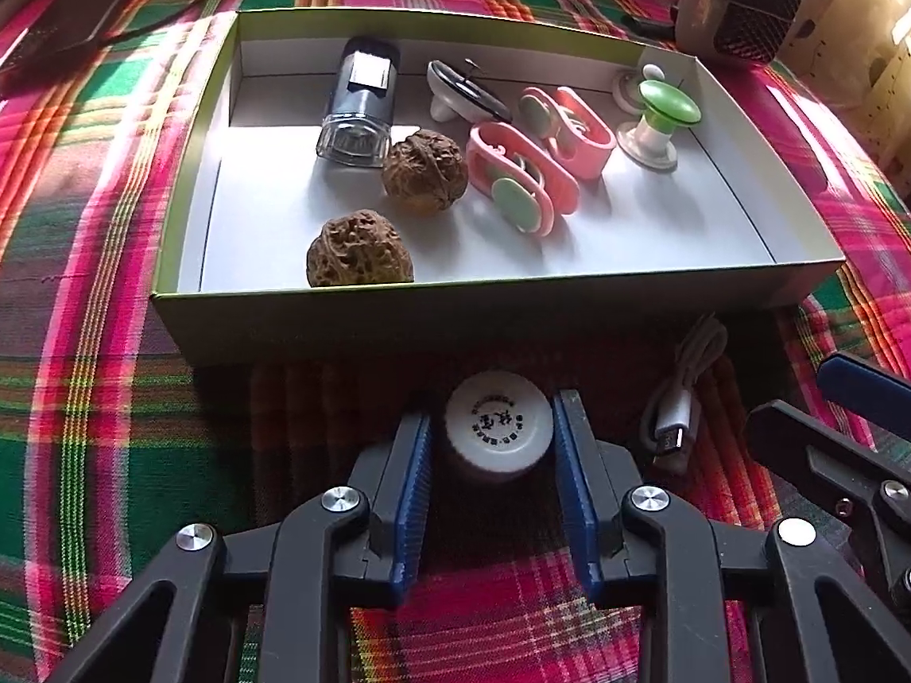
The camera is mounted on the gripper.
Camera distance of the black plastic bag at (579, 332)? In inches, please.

Not in this picture

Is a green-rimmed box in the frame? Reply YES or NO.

YES

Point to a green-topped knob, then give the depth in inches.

(657, 123), 8.3 inches

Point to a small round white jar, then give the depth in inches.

(500, 431), 4.4 inches

